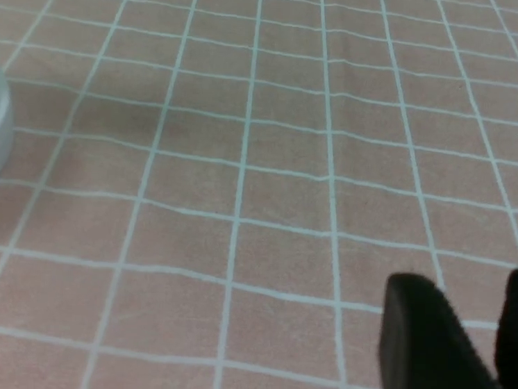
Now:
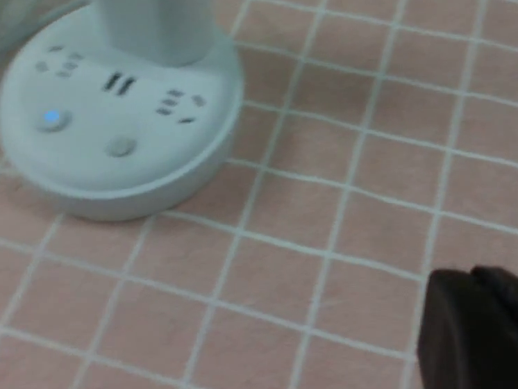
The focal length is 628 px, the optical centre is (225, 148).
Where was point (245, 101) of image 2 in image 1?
[18, 124]
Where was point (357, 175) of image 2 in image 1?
[149, 189]
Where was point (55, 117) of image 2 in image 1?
out of view
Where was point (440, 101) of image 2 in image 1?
[227, 126]
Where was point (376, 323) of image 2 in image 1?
[181, 330]
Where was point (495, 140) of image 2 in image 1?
[284, 156]
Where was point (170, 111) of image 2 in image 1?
out of view
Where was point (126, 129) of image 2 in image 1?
out of view
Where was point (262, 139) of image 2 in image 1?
[37, 161]
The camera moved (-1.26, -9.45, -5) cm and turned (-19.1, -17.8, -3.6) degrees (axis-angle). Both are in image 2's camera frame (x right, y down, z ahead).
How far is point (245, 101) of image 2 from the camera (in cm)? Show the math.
In image 1: (18, 124)
Lens distortion: small
Without the rotation = (18, 124) rotated by (19.1, 17.8, 3.6) degrees = (223, -98)
Disparity in y = -98 − 101 = -199 px
Pixels from centre = -98 − 148 = -246 px
Depth = (focal length × move down − pixels from centre × move ahead) ÷ disparity = (628 × (-9.45) − (-246) × (-5)) ÷ (-199) = (-5934.6 − 1230) ÷ (-199) = -7164.6 ÷ (-199) = 36.0 cm
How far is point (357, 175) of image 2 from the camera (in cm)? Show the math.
In image 1: (149, 189)
Lens distortion: small
Without the rotation = (149, 189) rotated by (19.1, 17.8, 3.6) degrees = (353, -26)
Disparity in y = -26 − 175 = -201 px
Pixels from centre = -26 − 148 = -174 px
Depth = (focal length × move down − pixels from centre × move ahead) ÷ disparity = (628 × (-9.45) − (-174) × (-5)) ÷ (-201) = (-5934.6 − 870) ÷ (-201) = -6804.6 ÷ (-201) = 33.9 cm
